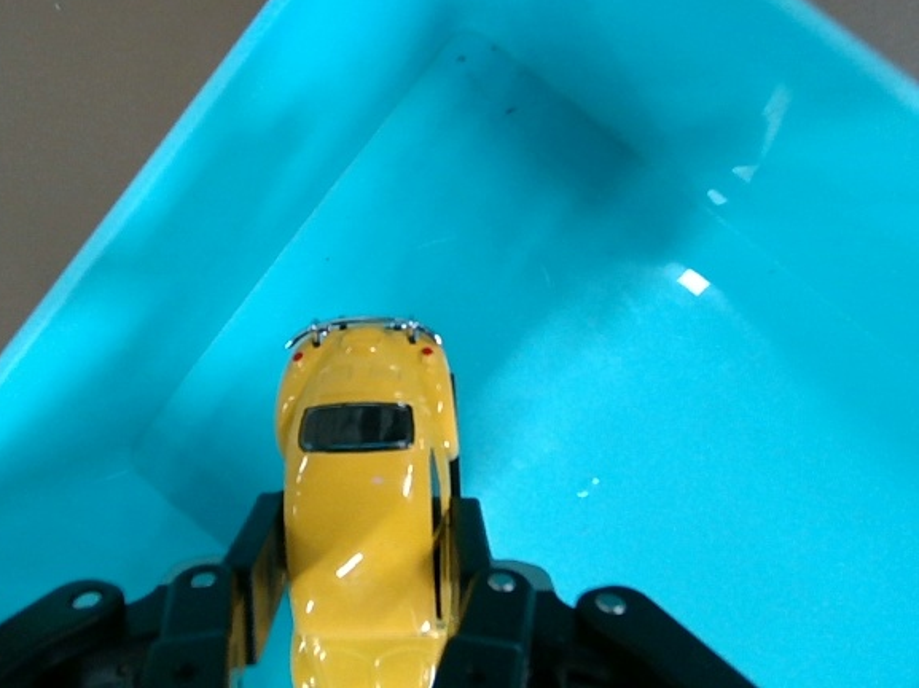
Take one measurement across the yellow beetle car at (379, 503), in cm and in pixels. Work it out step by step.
Real size ≈ 3.8 cm
Opposite edges: (285, 503), (448, 503)
Apparent size = 448 - 285 = 163 px
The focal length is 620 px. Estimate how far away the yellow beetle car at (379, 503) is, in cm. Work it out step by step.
Depth = focal length * real size / apparent size = 620 * 3.8 / 163 = 14.5 cm
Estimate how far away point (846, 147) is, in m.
0.159
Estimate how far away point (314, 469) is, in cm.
13.8
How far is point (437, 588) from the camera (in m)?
0.142
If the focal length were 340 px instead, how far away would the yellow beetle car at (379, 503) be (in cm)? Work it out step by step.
Depth = focal length * real size / apparent size = 340 * 3.8 / 163 = 7.9 cm
